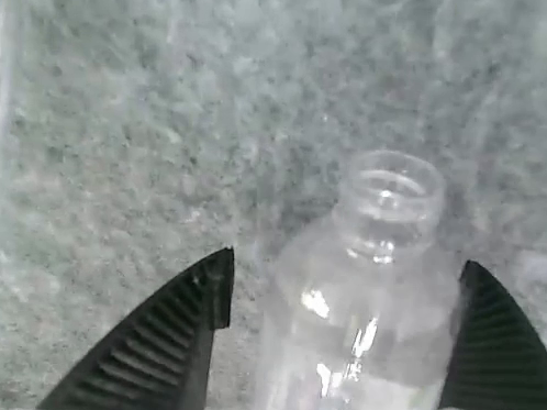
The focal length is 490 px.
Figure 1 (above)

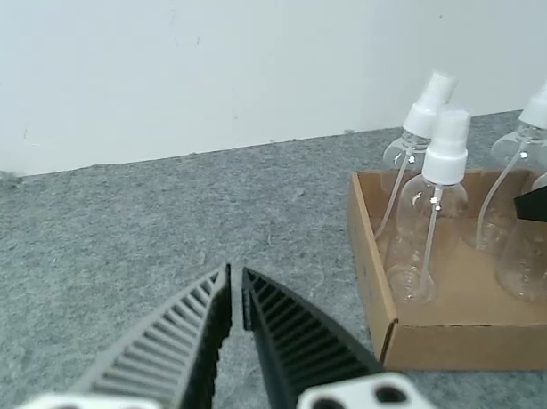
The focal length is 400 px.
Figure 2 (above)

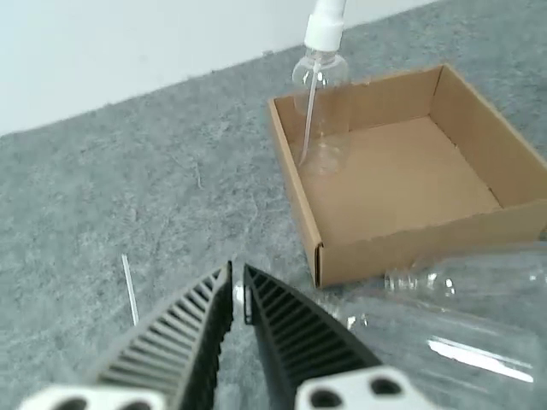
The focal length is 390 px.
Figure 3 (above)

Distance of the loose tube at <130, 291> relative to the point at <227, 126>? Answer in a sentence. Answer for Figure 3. The vector from the point at <227, 126> to the loose tube at <130, 291> has a length of 21.6cm.
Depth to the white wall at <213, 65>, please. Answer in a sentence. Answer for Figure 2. Along the camera's viewing axis, the white wall at <213, 65> is 43.1cm out.
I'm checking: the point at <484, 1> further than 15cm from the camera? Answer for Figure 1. no
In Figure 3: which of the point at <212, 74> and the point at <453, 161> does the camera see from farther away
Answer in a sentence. Depth comparison of the point at <212, 74> and the point at <453, 161>: the farther is the point at <212, 74>.
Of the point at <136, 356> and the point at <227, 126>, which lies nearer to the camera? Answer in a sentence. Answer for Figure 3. Checking the point at <136, 356> against the point at <227, 126>, the one with less depth is the point at <136, 356>.
